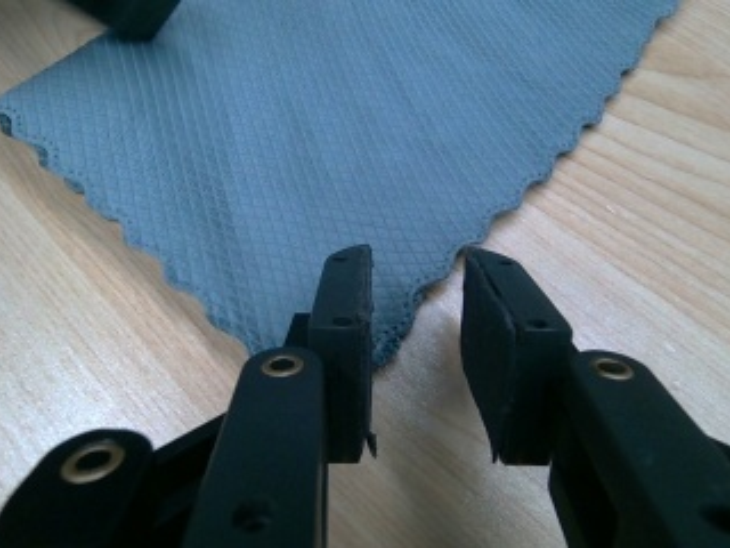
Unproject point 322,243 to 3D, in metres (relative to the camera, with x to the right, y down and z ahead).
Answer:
(-0.009, -0.007, 0.112)

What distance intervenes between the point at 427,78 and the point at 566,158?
0.154ft

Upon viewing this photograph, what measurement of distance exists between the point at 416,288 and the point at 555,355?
0.136 feet

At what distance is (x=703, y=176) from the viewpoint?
13.3 centimetres

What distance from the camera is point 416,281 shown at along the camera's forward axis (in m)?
0.108

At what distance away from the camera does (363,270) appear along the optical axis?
0.089m

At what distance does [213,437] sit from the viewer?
0.219ft

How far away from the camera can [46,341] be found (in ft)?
0.374

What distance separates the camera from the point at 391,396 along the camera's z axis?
10.9cm

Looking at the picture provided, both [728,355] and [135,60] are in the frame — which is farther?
[135,60]

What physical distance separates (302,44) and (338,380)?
0.117m

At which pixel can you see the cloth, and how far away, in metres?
[329,126], 0.133 metres

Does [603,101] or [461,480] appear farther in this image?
[603,101]

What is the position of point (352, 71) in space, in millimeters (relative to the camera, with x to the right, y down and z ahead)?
(-4, -60, 148)

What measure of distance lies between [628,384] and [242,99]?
0.118 metres

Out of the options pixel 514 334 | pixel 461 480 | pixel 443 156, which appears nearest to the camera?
pixel 514 334

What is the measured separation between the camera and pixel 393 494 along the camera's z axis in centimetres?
10.0

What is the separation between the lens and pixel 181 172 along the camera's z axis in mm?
121
